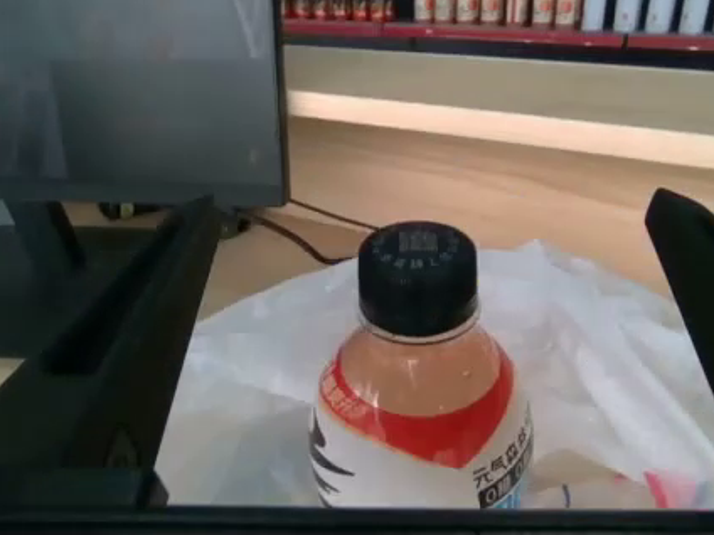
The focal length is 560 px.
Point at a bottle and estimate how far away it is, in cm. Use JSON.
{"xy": [421, 384], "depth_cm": 13.6}
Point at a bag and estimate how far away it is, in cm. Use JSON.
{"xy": [627, 367], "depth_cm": 22.8}
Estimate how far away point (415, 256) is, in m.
0.128
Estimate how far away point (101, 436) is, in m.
0.073
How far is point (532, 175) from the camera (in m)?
0.431
